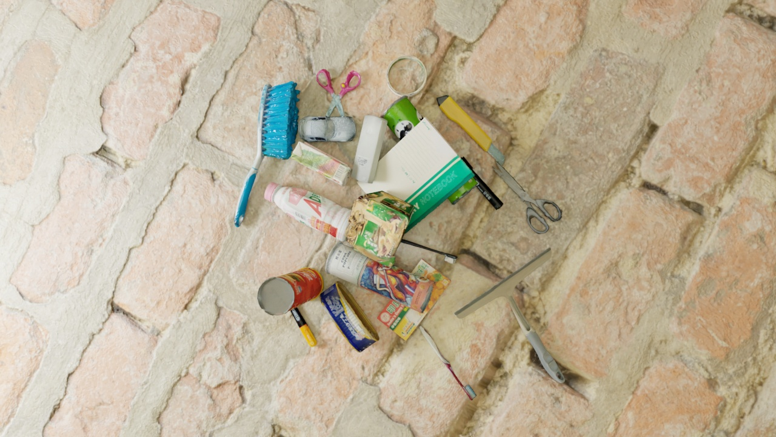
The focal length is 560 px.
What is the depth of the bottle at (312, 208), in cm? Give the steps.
Edges: (265, 189), (347, 226)
True size across the line of sight: about 18.6 cm
Size in pixels = sqrt((347 - 265)^2 + (226 - 189)^2) = 90 px
Depth = focal length * true size / size in pixels = 560 * 18.6 / 90 = 115.7 cm
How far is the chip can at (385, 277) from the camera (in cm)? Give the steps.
Edges: (328, 255), (430, 299)
True size across the line of sight: about 22.2 cm
Size in pixels = sqrt((430 - 328)^2 + (299 - 255)^2) = 111 px
Depth = focal length * true size / size in pixels = 560 * 22.2 / 111 = 112.0 cm
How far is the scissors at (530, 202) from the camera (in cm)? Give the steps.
Edges: (495, 161), (555, 221)
True size across the line of sight: about 17.4 cm
Size in pixels = sqrt((555 - 495)^2 + (221 - 161)^2) = 85 px
Depth = focal length * true size / size in pixels = 560 * 17.4 / 85 = 114.6 cm
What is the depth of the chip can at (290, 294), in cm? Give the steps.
Edges: (258, 301), (323, 280)
True size across the line of sight: about 13.2 cm
Size in pixels = sqrt((323 - 258)^2 + (301 - 280)^2) = 68 px
Depth = focal length * true size / size in pixels = 560 * 13.2 / 68 = 108.7 cm
